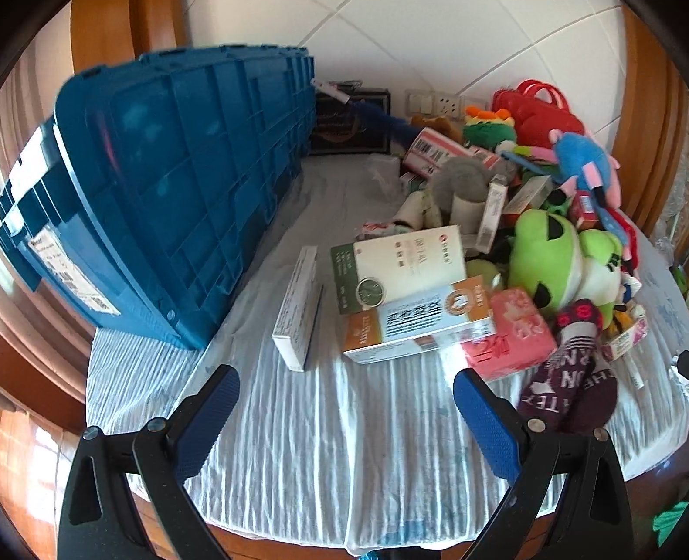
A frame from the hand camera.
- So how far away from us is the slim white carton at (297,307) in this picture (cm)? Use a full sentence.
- The slim white carton at (297,307) has a depth from the camera of 23.6 cm.
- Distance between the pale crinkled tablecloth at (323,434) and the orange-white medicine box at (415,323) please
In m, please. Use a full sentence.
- Taking depth into account, the pale crinkled tablecloth at (323,434) and the orange-white medicine box at (415,323) are 0.130 m apart.
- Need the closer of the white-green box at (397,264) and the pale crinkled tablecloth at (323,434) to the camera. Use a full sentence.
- In the depth comparison of the white-green box at (397,264) and the pale crinkled tablecloth at (323,434), the closer one is the pale crinkled tablecloth.
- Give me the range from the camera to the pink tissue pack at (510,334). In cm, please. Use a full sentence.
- The range from the camera to the pink tissue pack at (510,334) is 21.2 cm.
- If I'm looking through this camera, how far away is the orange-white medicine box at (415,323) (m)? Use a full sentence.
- The z-distance from the camera to the orange-white medicine box at (415,323) is 0.225 m.
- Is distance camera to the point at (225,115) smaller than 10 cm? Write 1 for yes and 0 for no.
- 0
